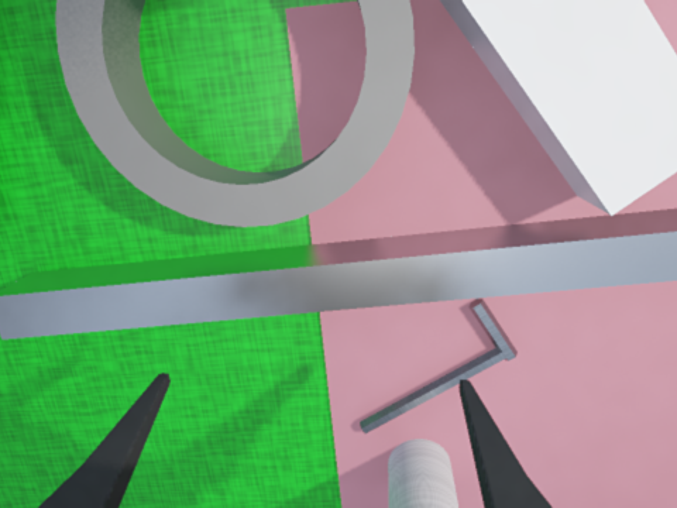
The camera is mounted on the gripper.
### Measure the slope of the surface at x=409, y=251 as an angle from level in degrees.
88

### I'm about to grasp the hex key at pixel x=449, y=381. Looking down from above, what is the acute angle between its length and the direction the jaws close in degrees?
35

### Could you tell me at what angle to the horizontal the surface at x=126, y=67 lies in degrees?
90

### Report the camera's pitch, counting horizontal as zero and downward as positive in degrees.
71

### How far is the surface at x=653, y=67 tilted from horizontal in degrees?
0

